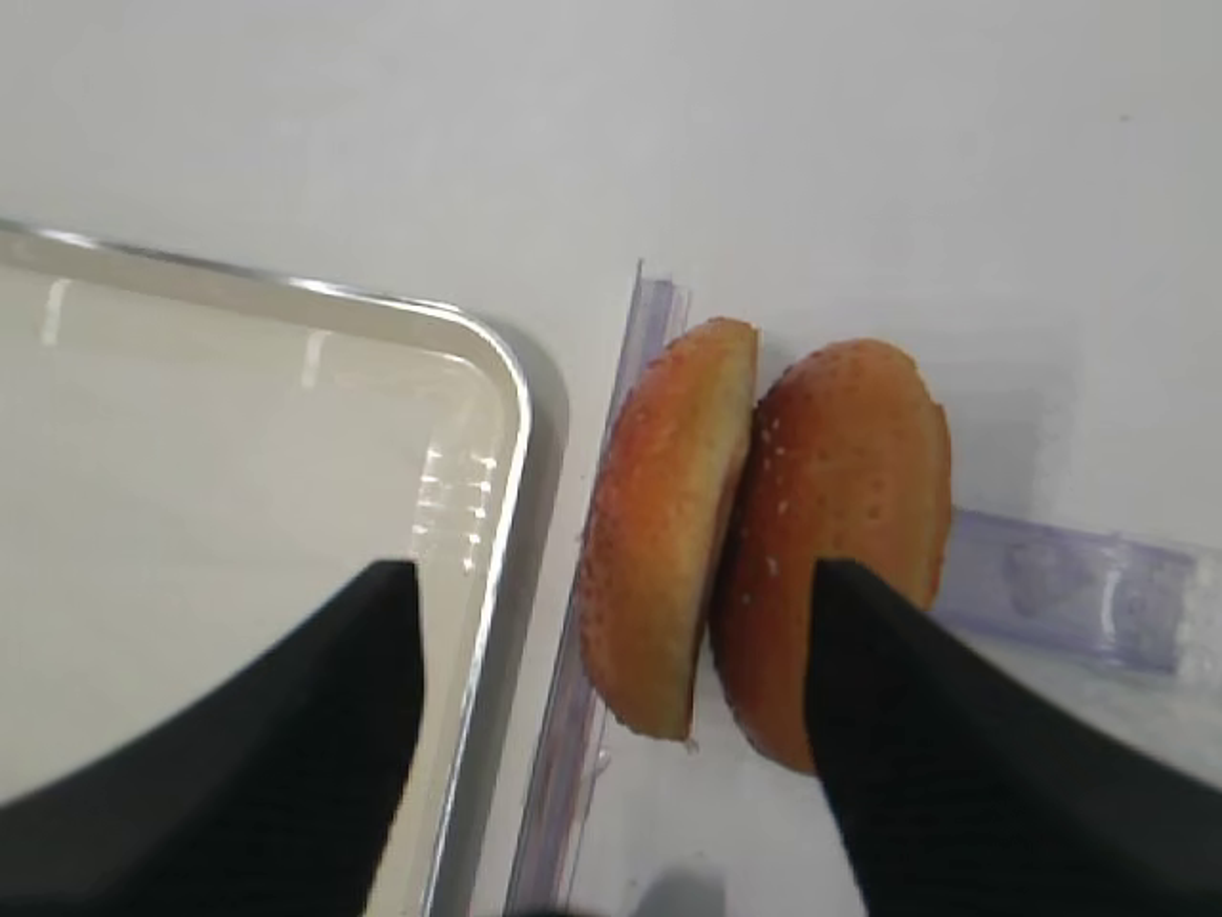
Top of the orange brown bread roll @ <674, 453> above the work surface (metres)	0.098
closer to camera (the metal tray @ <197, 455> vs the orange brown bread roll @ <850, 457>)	orange brown bread roll
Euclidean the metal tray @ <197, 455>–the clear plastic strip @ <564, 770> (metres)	0.139
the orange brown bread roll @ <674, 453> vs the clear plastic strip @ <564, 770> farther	clear plastic strip
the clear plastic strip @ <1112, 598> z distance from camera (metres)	0.257
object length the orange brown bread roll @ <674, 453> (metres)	0.083
